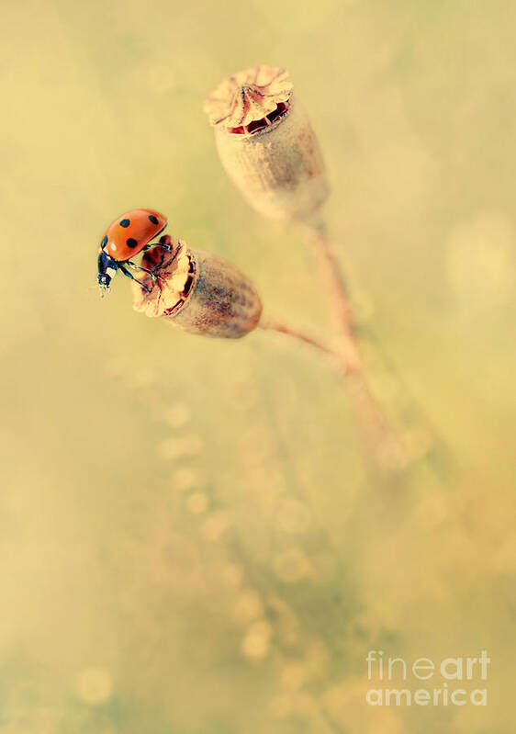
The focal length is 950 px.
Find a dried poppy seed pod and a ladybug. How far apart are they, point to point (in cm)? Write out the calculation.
Dried poppy seed pod: at (267, 142), depth ≈ 7.5 cm
Ladybug: at (129, 244), depth ≈ 7.9 cm
Offset across the image ≈ 1.4 cm
Depth offset = 7.9 − 7.5 = 0.4 cm
Distance = √(offset across the image² + depth offset²) = √(1.4² + 0.4²) = 1.5 cm
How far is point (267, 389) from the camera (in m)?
0.12
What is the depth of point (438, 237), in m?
0.11
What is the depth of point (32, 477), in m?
0.11
